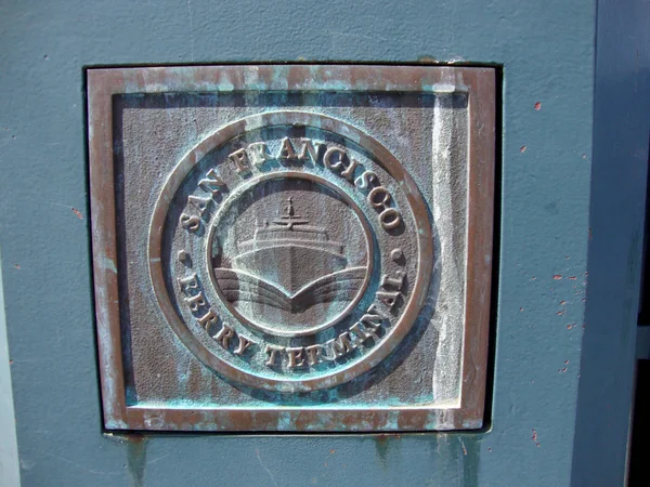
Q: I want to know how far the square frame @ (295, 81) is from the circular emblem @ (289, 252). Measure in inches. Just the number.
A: 4.1
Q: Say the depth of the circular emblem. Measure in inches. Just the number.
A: 15.3
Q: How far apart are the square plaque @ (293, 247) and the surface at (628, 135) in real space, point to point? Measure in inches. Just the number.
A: 9.3
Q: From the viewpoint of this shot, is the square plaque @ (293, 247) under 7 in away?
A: no
